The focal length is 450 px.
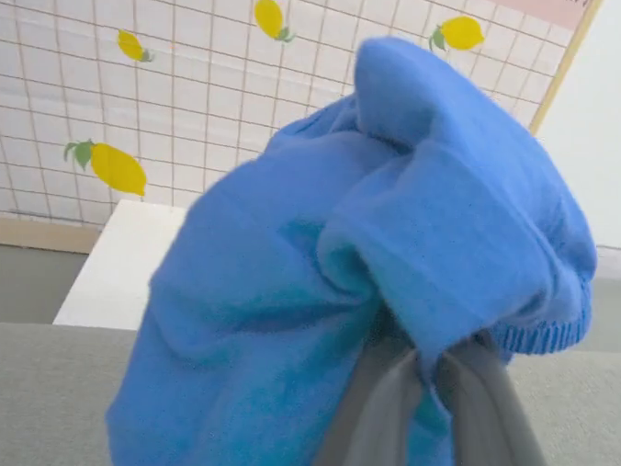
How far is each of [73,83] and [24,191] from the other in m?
0.228

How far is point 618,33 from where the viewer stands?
0.802 metres

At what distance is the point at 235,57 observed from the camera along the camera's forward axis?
68.9cm

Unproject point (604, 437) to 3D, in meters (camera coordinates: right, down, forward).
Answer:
(0.264, 0.187, 0.354)

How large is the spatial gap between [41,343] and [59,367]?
2.9cm

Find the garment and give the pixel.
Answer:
[376, 234]

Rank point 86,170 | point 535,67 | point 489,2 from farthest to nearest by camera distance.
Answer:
1. point 86,170
2. point 535,67
3. point 489,2

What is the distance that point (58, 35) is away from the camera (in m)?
0.676

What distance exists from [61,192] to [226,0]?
429 millimetres

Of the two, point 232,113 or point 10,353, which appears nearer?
point 10,353

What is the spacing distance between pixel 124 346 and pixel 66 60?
1.614 feet

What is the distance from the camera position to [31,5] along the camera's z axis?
2.145 ft

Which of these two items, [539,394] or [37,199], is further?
[37,199]

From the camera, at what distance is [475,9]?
0.635 m

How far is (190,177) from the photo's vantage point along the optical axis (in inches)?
32.17

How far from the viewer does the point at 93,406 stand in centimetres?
33.3

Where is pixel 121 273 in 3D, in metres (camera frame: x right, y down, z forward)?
(-0.271, 0.059, 0.725)

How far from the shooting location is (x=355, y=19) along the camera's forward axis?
0.652m
